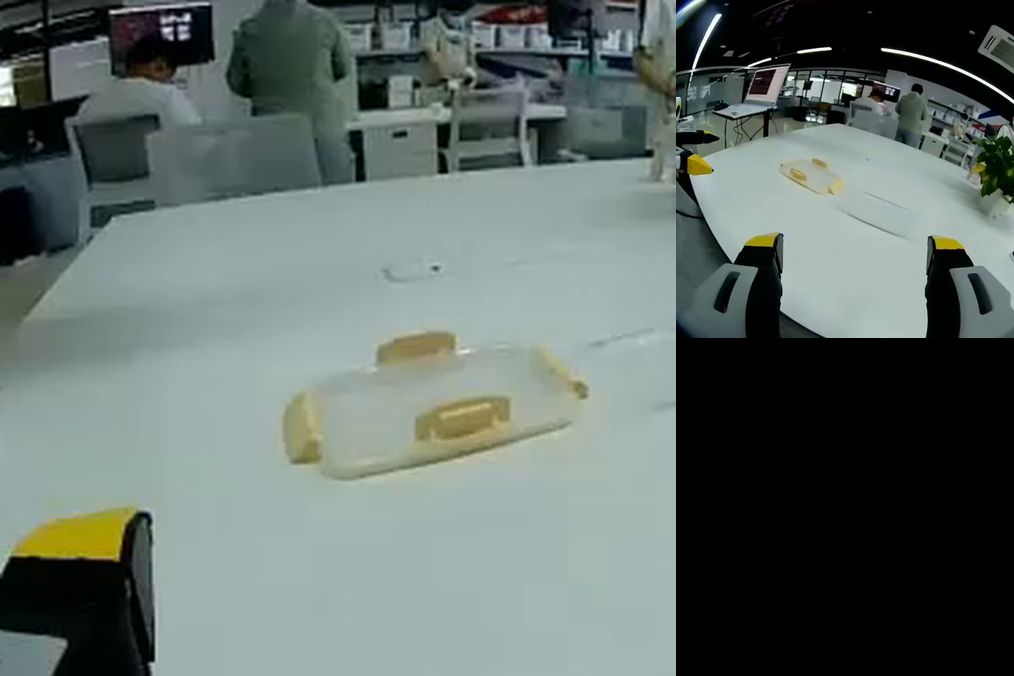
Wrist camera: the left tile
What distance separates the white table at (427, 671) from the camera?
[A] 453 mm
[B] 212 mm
[B]
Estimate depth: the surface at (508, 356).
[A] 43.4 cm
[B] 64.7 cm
[A]
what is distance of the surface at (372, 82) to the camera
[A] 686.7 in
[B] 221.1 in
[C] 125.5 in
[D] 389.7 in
[B]
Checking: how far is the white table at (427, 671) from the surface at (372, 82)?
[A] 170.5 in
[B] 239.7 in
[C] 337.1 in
[B]
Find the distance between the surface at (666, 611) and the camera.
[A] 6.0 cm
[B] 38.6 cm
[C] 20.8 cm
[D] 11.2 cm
[C]
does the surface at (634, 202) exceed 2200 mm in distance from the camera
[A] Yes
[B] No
[B]
